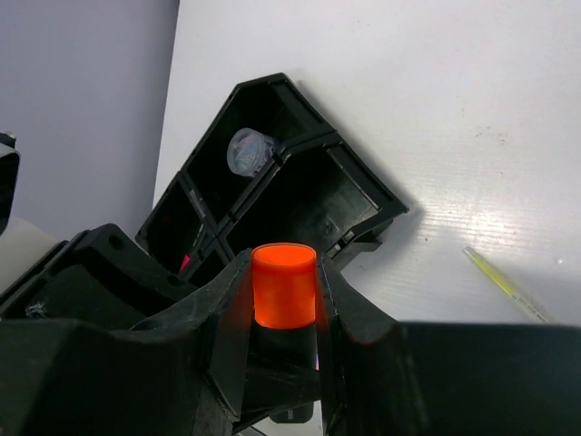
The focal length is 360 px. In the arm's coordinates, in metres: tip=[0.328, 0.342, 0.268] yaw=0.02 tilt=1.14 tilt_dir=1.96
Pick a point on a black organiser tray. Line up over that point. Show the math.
Black organiser tray: pixel (272, 82)
Spot straight below the gripper: (284, 261)
Offset right in the image ≈ -0.183 m
Offset up in the image ≈ 0.221 m
Image right, in the arm's axes = (cos(yaw), sin(yaw)) = (cos(0.02), sin(0.02)) = (1.000, 0.020)
Image up, in the arm's axes = (-sin(yaw), cos(yaw)) = (-0.020, 1.000)
Move = offset right × image right + offset up × image up = -0.183 × (1.000, 0.020) + 0.221 × (-0.020, 1.000) = (-0.187, 0.217) m
New position = tip + move = (0.328, 0.342) + (-0.187, 0.217) = (0.141, 0.559) m
Length of the move = √((-0.187)² + 0.217²) = 0.286 m
Lined up already (within 0.02 m)? 0.286 ≥ 0.02, so no
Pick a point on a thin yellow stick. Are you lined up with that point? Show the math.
Thin yellow stick: pixel (504, 283)
Spot straight below the gripper: (284, 261)
Offset right in the image ≈ 0.041 m
Offset up in the image ≈ -0.017 m
Image right, in the arm's axes = (cos(yaw), sin(yaw)) = (cos(0.02), sin(0.02)) = (1.000, 0.020)
Image up, in the arm's axes = (-sin(yaw), cos(yaw)) = (-0.020, 1.000)
Move = offset right × image right + offset up × image up = 0.041 × (1.000, 0.020) + (-0.017) × (-0.020, 1.000) = (0.041, -0.016) m
New position = tip + move = (0.328, 0.342) + (0.041, -0.016) = (0.369, 0.326) m
Length of the move = √(0.041² + (-0.016)²) = 0.044 m
Lined up (within 0.02 m)? 0.044 ≥ 0.02, so no
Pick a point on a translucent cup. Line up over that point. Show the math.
Translucent cup: pixel (247, 149)
Spot straight below the gripper: (284, 261)
Offset right in the image ≈ -0.220 m
Offset up in the image ≈ 0.141 m
Image right, in the arm's axes = (cos(yaw), sin(yaw)) = (cos(0.02), sin(0.02)) = (1.000, 0.020)
Image up, in the arm's axes = (-sin(yaw), cos(yaw)) = (-0.020, 1.000)
Move = offset right × image right + offset up × image up = -0.220 × (1.000, 0.020) + 0.141 × (-0.020, 1.000) = (-0.223, 0.137) m
New position = tip + move = (0.328, 0.342) + (-0.223, 0.137) = (0.105, 0.479) m
Length of the move = √((-0.223)² + 0.137²) = 0.262 m
Lined up already (within 0.02 m)? 0.262 ≥ 0.02, so no
